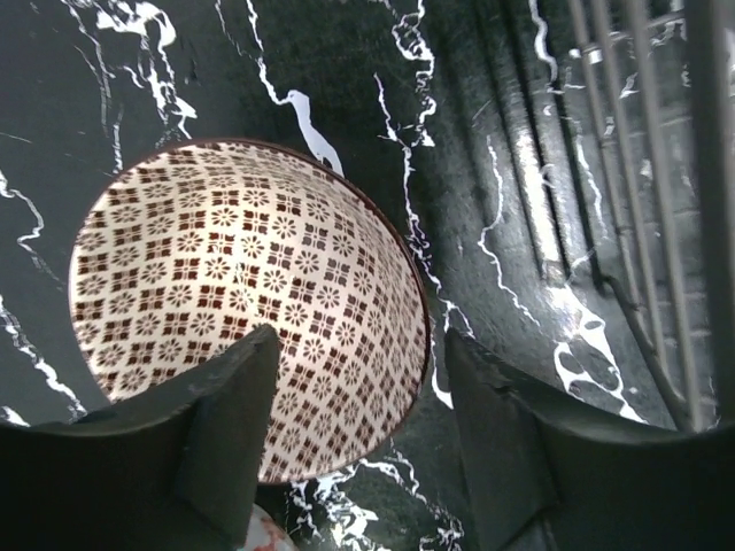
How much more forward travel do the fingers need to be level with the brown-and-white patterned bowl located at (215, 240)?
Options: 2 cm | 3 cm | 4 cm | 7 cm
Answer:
4 cm
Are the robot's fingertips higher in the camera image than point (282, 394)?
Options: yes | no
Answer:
yes
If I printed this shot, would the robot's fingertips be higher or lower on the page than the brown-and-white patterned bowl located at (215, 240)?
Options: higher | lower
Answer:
lower
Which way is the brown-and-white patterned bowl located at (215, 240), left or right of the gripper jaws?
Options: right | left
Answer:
left
